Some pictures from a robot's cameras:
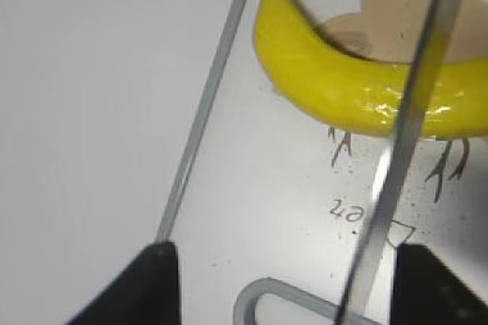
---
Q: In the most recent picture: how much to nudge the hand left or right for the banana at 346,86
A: right 3.0 cm
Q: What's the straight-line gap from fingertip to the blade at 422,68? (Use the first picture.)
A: 17.5 cm
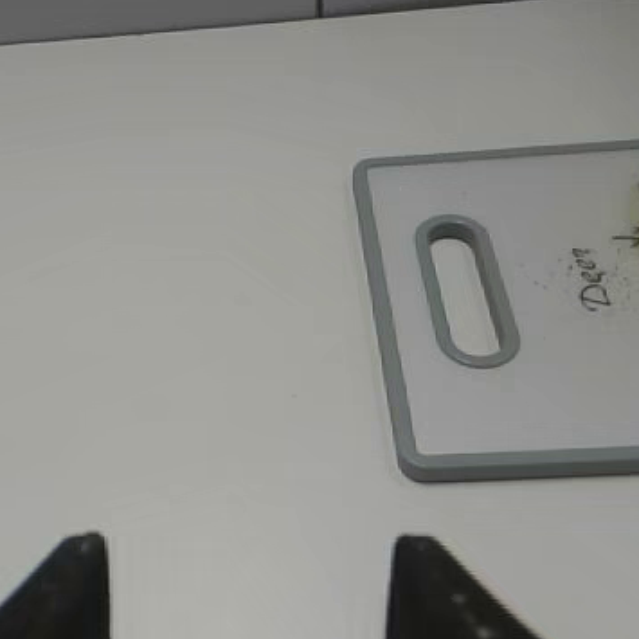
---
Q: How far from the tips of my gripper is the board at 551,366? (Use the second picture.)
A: 33.9 cm
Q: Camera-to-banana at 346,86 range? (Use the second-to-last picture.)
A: 28.5 cm
